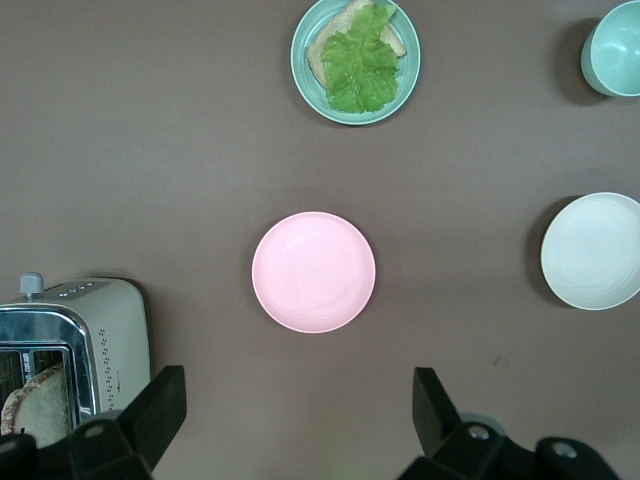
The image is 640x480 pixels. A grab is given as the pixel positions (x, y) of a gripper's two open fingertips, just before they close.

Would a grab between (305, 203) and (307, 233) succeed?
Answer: Yes

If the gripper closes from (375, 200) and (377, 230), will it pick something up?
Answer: No

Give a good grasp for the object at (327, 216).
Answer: [[332, 299], [336, 333]]

